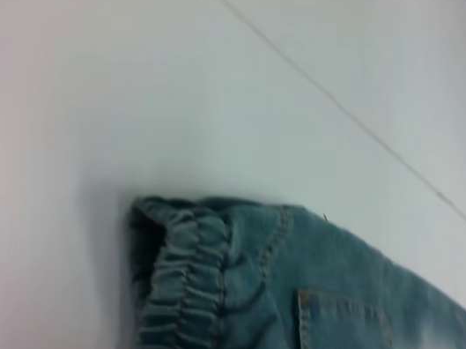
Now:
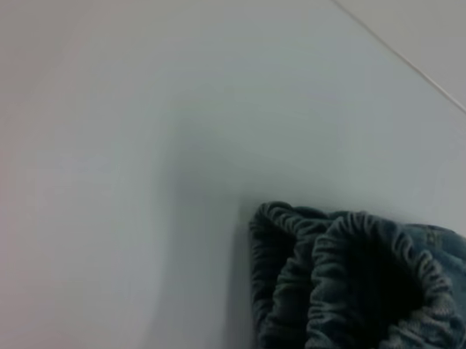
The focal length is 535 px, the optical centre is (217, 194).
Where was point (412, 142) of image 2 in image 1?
[270, 122]
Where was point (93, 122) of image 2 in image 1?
out of view
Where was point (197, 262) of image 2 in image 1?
[78, 226]
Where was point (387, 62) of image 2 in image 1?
[250, 51]
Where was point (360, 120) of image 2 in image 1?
[225, 103]
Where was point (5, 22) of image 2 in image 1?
out of view
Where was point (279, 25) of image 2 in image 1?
[152, 16]
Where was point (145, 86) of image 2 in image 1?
[27, 71]
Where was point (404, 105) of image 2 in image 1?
[264, 90]
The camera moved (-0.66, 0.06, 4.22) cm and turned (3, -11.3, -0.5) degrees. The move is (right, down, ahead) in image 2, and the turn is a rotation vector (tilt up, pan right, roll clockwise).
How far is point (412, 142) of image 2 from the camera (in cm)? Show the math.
Same point in image 1: (270, 122)
Lens distortion: small
Corrected for the turn = (270, 122) rotated by (-3, 11.3, 0.5) degrees = (380, 149)
Shift in x = 380 − 412 = -32 px
Pixels from centre = 380 − 217 = 163 px
Depth = (focal length × move right − pixels from centre × move ahead) / shift = (535 × (-0.66) − 163 × 4.22) / (-32) = (-353.1 − 687.86) / (-32) = -1040.96 / (-32) = 32.5 cm
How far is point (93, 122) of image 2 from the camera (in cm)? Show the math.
Same point in image 1: out of view, so can't triangulate
Estimated depth ≈ 19.9 cm
